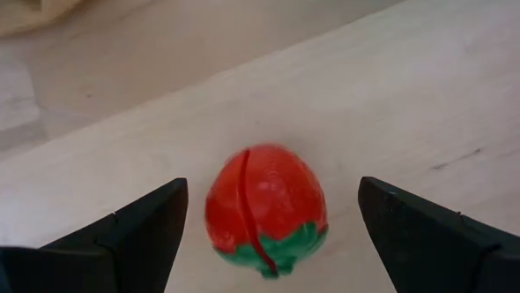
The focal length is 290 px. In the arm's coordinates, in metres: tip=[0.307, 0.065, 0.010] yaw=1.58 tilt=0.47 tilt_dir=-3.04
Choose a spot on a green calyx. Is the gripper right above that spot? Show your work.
Green calyx: pixel (287, 247)
Spot straight below the gripper: (267, 190)
Offset right in the image: about 0.006 m
Offset up in the image: about -0.017 m
Image right, in the arm's axes = (cos(yaw), sin(yaw)) = (cos(1.58), sin(1.58)) = (-0.009, 1.000)
Image up, in the arm's axes = (-sin(yaw), cos(yaw)) = (-1.000, -0.009)
Move = offset right * image right + offset up * image up = 0.006 * (-0.009, 1.000) + (-0.017) * (-1.000, -0.009) = (0.017, 0.006) m
New position = tip + move = (0.307, 0.065) + (0.017, 0.006) = (0.324, 0.071) m
Length of the move = sqrt(0.017^2 + 0.006^2) = 0.018 m
Lined up (within 0.02 m)? 0.018 < 0.02, so yes
